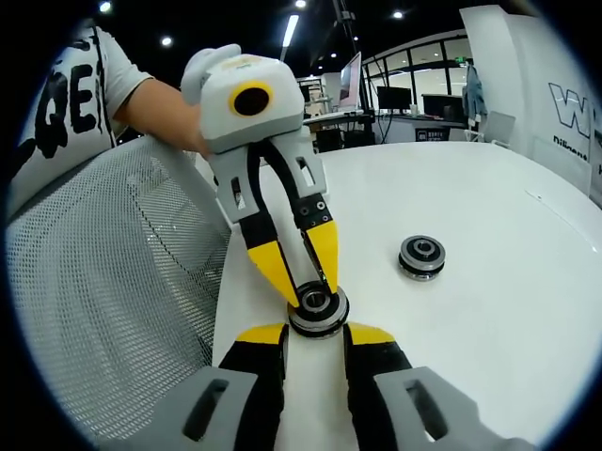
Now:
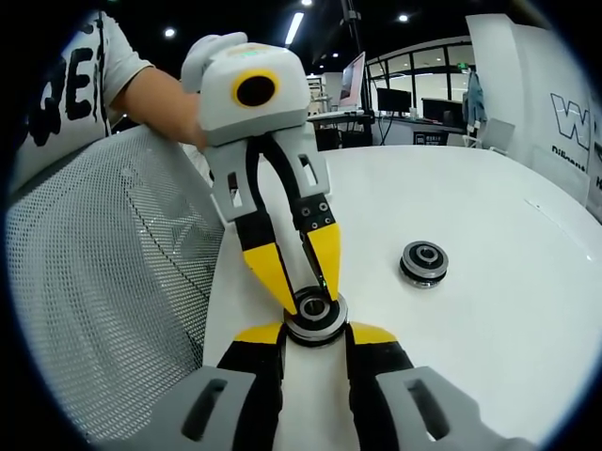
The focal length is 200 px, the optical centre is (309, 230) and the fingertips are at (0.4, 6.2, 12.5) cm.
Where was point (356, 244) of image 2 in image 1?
[356, 240]
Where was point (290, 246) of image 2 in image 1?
[292, 244]
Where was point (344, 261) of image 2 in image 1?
[343, 256]
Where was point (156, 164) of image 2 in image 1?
[162, 172]
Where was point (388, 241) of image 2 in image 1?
[387, 235]
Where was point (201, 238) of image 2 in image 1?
[209, 241]
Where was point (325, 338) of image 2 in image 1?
[326, 329]
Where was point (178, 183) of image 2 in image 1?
[184, 189]
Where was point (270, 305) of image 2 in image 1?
[275, 299]
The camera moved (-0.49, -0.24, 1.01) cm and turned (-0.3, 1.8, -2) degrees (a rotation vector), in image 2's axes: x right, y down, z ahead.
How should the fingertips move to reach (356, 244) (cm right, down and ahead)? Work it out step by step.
In image 1: (356, 240)
Lens distortion: small
With the camera's turn undone = (356, 240) rotated by (0.3, -1.8, 2) degrees = (349, 240)
Shift in x = 349 - 356 = -7 px, too small to triangulate
Estimated depth ~ 19.8 cm
Right of the camera = (x - centre x) * depth / focal length = (356 - 309) * 19.8 / 200 = 4.7 cm
Down from the camera = (y - centre y) * depth / focal length = (244 - 230) * 19.8 / 200 = 1.4 cm
Offset = (right, down, depth) - fingertips = (4.7, 1.4, 19.8) - (0.4, 6.2, 12.5) = (4.3, -4.8, 7.3) cm
Is that point where the fingertips would close? no
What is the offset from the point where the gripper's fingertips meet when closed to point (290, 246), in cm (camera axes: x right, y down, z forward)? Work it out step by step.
In image 1: (292, 244)
Lens distortion: small
With the camera's turn undone = (292, 244) rotated by (0.3, -1.8, 2) degrees = (285, 242)
Shift in x = 285 - 290 = -5 px, too small to triangulate
Estimated depth ~ 20.9 cm
Right of the camera = (x - centre x) * depth / focal length = (290 - 309) * 20.9 / 200 = -2.0 cm
Down from the camera = (y - centre y) * depth / focal length = (246 - 230) * 20.9 / 200 = 1.7 cm
Offset = (right, down, depth) - fingertips = (-2.0, 1.7, 20.9) - (0.4, 6.2, 12.5) = (-2.4, -4.5, 8.4) cm
Is that point where the fingertips would close? no
